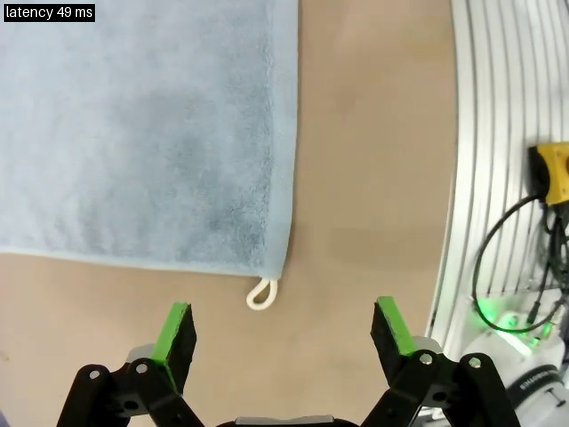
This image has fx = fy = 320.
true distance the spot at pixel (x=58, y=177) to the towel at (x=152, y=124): 104 mm
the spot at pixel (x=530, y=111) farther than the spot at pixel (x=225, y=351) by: 80 mm
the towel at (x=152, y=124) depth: 224 mm
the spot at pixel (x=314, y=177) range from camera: 231 mm
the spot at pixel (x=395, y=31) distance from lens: 205 mm
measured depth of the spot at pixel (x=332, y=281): 248 mm
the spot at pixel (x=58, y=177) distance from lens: 232 mm
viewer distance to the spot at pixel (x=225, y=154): 229 mm
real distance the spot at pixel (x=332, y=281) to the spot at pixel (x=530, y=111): 386 mm
